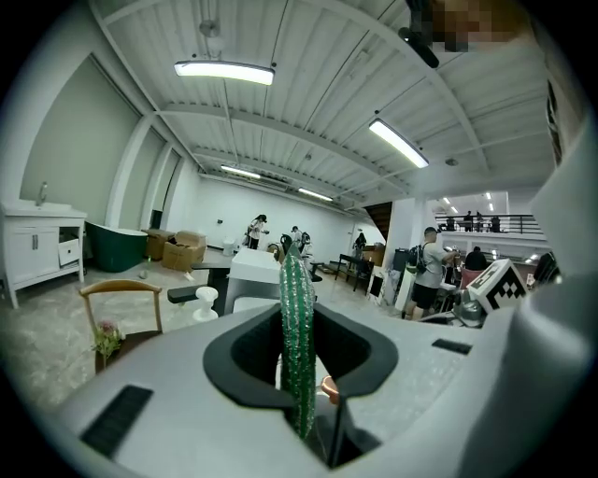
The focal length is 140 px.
[INFO] the surface at [275, 123] depth estimate: 201 centimetres
[INFO] which farther the surface at [307, 141] or the surface at [367, 161]: the surface at [367, 161]
[INFO] depth at the surface at [283, 133]: 210 centimetres
[INFO] the surface at [189, 196] to the surface at [367, 161] straight line: 514 centimetres
[INFO] true distance the surface at [249, 251] to the surface at [307, 141]: 237 centimetres
[INFO] viewer distance to the surface at [186, 151]: 297 centimetres
[INFO] camera depth of the surface at [189, 196]: 386 centimetres
[INFO] distance from camera to the surface at [249, 251]: 280 centimetres
